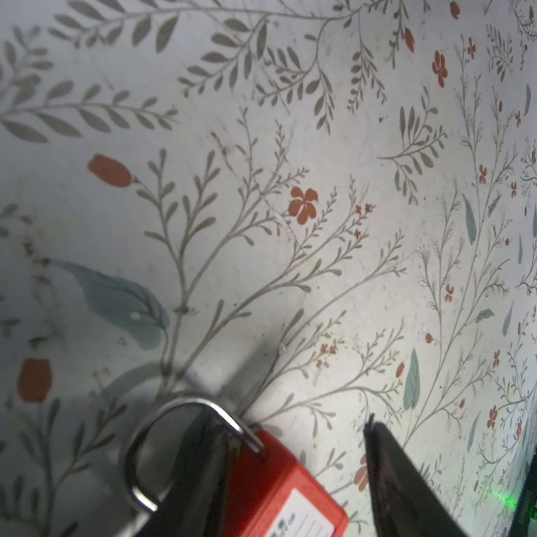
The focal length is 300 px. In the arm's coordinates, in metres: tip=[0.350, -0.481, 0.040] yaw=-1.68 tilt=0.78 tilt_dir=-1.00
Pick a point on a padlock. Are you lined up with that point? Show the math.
Padlock: at (277, 504)
Where the gripper would land if it went straight down: (260, 417)
Gap right in the image ≈ -0.004 m
Gap up in the image ≈ -0.017 m
Image right, in the arm's axes = (cos(yaw), sin(yaw)) = (cos(-1.68), sin(-1.68)) = (-0.109, -0.994)
Image up, in the arm's axes = (-sin(yaw), cos(yaw)) = (0.994, -0.109)
Move = gap right × image right + gap up × image up = -0.004 × (-0.109, -0.994) + (-0.017) × (0.994, -0.109) = (-0.016, 0.006) m
New position = tip + move = (0.350, -0.481) + (-0.016, 0.006) = (0.334, -0.475) m
Distance to move = √((-0.016)² + 0.006²) = 0.017 m
Lined up (within 0.02 m)? 0.017 < 0.02, so yes
